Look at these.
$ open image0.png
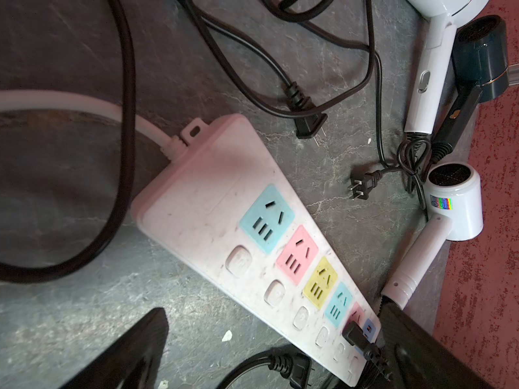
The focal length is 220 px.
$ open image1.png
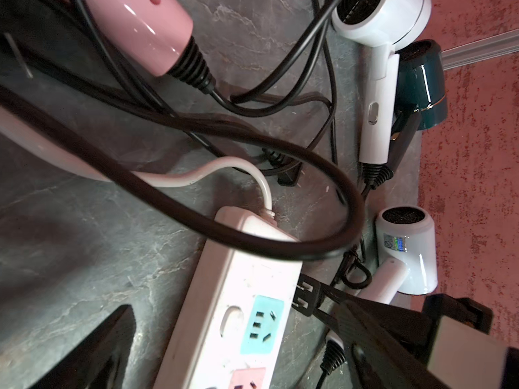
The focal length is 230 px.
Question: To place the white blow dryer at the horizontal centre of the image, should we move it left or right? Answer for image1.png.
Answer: Left

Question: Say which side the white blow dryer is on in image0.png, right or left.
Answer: Right

